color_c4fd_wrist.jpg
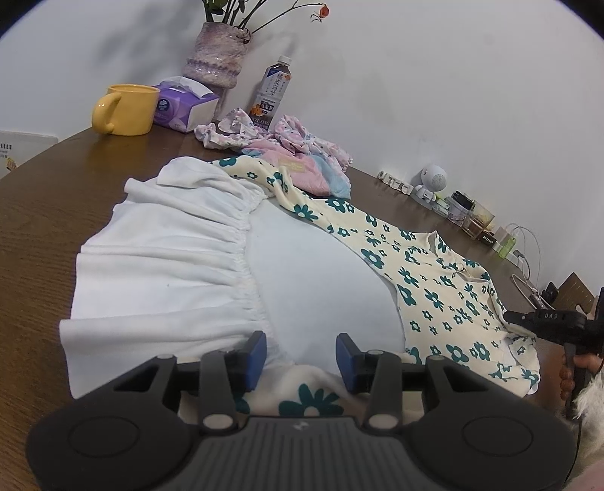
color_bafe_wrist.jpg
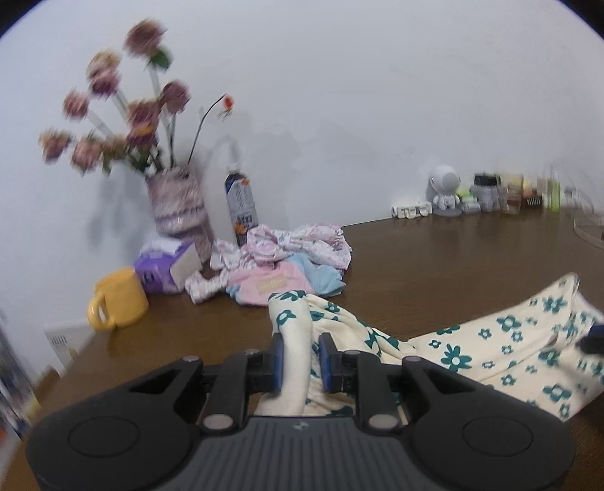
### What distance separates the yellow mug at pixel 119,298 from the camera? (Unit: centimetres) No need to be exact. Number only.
42

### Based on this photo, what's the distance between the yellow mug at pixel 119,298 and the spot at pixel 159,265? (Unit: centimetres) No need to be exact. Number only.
11

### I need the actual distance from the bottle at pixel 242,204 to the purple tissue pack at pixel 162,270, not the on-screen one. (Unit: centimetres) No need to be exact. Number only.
24

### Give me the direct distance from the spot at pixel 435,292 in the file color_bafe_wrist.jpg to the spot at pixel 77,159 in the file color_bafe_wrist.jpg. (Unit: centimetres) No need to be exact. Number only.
66

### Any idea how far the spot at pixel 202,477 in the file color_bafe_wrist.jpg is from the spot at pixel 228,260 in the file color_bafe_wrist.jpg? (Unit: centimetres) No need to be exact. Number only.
51

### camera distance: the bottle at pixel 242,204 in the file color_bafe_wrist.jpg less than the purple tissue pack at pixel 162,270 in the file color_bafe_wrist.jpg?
No

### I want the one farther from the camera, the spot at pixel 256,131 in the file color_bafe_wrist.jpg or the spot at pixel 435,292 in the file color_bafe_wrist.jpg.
spot at pixel 256,131 in the file color_bafe_wrist.jpg

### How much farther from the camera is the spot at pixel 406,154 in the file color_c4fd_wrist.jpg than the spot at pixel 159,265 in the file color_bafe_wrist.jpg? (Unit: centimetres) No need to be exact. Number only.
25

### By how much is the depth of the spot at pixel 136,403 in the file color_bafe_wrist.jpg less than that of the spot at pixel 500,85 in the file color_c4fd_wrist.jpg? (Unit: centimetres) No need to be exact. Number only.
52

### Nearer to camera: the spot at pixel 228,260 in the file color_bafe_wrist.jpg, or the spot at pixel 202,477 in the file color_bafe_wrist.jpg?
spot at pixel 202,477 in the file color_bafe_wrist.jpg

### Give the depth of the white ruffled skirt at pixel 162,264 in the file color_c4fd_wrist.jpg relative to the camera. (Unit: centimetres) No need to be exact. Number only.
17

